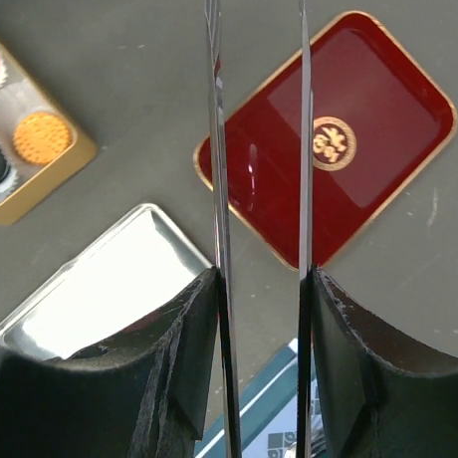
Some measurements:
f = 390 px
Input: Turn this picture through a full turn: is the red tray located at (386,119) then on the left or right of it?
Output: right
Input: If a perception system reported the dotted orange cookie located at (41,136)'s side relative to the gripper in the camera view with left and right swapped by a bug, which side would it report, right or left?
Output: right
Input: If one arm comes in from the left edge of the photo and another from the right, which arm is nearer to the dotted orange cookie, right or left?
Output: left
